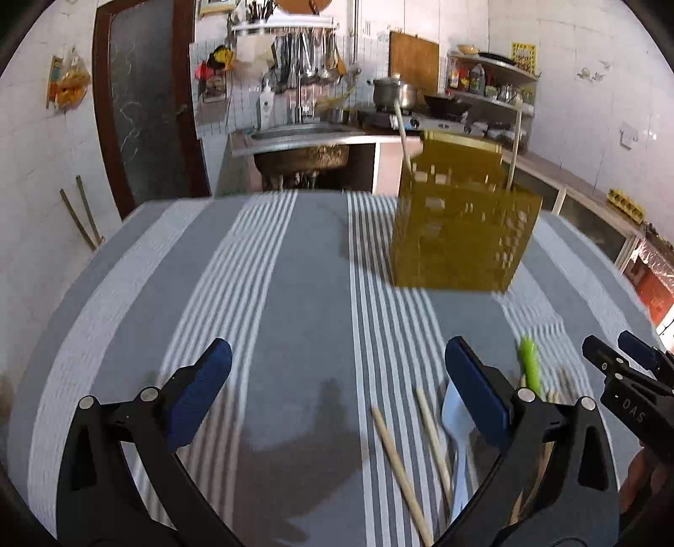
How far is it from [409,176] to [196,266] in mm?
273

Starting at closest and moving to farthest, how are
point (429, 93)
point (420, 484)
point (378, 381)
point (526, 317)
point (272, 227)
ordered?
point (420, 484) < point (378, 381) < point (526, 317) < point (272, 227) < point (429, 93)

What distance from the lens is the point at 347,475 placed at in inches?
5.39

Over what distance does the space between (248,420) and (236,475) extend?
0.154 ft

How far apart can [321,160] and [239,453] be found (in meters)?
1.106

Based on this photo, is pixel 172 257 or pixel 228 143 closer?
pixel 172 257

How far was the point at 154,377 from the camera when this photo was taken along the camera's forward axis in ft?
0.587

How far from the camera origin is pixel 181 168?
1.256m

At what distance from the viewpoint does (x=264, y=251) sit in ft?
1.078

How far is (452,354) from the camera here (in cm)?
9.9

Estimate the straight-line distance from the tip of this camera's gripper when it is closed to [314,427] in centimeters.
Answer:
9.2

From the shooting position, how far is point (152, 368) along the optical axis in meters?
0.185

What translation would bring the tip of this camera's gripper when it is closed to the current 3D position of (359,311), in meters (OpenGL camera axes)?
(0.023, -0.009, -0.127)

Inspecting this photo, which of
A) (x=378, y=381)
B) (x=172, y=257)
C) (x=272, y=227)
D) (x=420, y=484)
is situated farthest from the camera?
(x=272, y=227)

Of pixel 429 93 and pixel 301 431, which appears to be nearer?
pixel 301 431

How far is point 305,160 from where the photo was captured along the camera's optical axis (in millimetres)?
1039

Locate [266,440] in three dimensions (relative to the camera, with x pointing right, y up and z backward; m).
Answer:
(-0.052, -0.126, -0.155)

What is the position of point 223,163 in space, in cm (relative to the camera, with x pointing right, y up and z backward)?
(-66.3, 61.3, -134.3)

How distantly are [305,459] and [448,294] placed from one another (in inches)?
8.83

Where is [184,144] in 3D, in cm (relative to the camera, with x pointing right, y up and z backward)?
(-86.8, 70.7, -117.5)

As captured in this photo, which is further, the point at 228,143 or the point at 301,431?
the point at 228,143

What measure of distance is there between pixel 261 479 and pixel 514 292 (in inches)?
13.21

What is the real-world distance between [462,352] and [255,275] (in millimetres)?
250

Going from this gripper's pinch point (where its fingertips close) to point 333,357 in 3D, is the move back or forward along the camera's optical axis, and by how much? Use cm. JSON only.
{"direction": "forward", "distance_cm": 8.5}

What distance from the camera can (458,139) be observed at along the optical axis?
24.9 centimetres

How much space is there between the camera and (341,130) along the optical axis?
1123 mm

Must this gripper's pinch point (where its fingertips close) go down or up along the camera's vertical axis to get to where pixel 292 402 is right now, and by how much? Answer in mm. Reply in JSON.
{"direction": "down", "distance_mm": 70}
